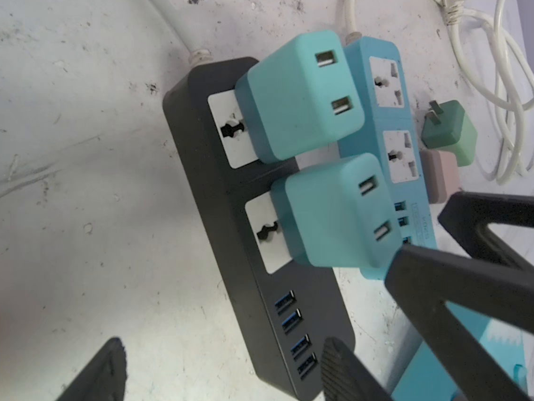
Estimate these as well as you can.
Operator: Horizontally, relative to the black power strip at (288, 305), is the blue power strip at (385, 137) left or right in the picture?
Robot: Right.
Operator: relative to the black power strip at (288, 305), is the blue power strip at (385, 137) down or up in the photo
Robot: Up.
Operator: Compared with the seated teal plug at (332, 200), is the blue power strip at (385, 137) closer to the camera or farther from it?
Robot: Farther.
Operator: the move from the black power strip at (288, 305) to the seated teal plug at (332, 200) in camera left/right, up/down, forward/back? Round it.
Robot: 1 centimeter right, then 5 centimeters up, then 3 centimeters back.
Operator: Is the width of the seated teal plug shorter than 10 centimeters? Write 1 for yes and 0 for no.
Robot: 1
